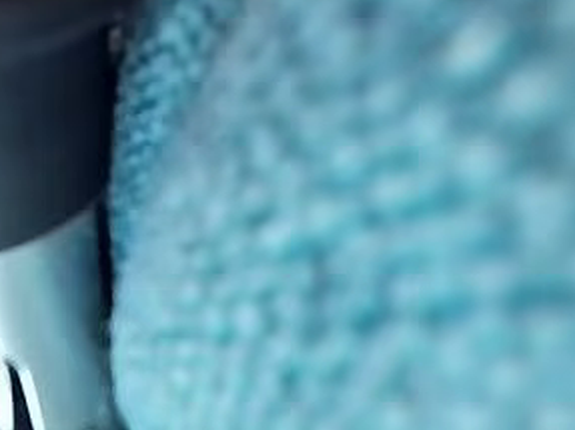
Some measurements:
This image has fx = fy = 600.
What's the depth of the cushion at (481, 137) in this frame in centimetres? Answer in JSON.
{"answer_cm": 5.3}
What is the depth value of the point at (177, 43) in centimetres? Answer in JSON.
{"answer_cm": 6.3}
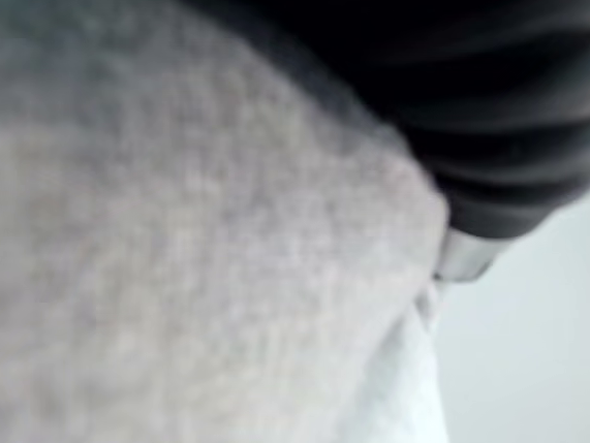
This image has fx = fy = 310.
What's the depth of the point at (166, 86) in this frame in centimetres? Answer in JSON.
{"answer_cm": 5.1}
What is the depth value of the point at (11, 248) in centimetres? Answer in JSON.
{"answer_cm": 5.4}
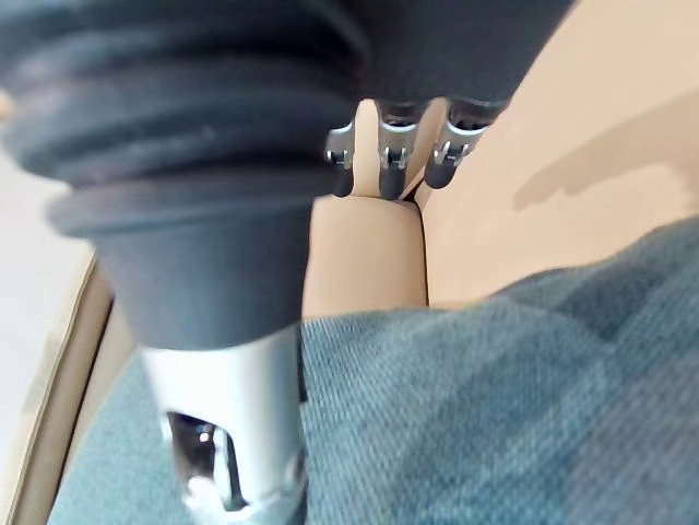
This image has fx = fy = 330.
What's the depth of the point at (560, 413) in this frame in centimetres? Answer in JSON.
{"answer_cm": 8.8}
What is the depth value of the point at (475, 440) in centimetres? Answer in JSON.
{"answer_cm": 9.5}
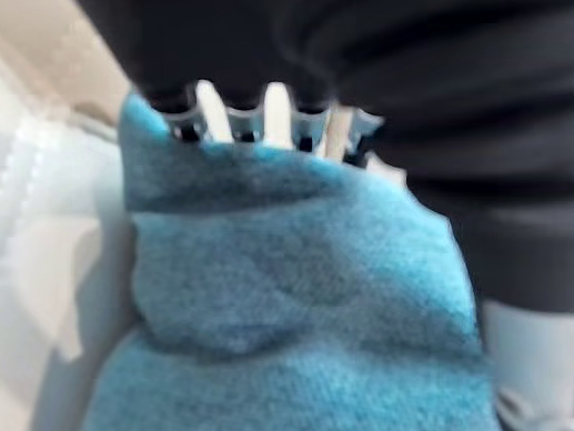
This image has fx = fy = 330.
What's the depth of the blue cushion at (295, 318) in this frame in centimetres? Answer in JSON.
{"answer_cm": 11.2}
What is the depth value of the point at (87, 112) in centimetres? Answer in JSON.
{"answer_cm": 13.5}
